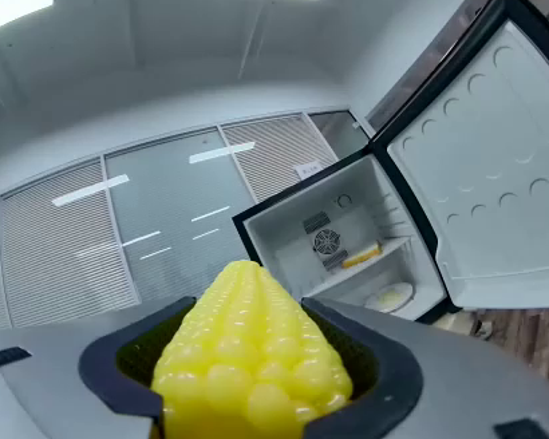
### Can you tell how far the surface at (213, 147) is from the camera?
roughly 1.74 m

### How much distance lies between the surface at (188, 216) and the surface at (87, 213), point to point?
roughly 0.81 m

### Let me know the depth of the surface at (87, 213).
roughly 1.17 m

### what depth is the surface at (225, 130) at
roughly 1.85 m

### Quick check: how far is the surface at (343, 126) from the surface at (192, 198)?
roughly 2.27 m

